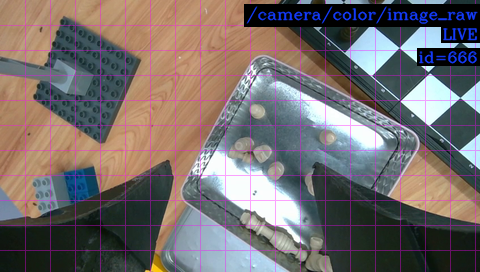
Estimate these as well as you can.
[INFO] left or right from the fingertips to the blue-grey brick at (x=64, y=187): Left
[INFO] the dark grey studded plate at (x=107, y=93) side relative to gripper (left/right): Left
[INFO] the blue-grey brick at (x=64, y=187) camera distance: 13.2 inches
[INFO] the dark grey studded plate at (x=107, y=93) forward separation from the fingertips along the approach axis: 6.7 inches
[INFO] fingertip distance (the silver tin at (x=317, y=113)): 6.0 inches
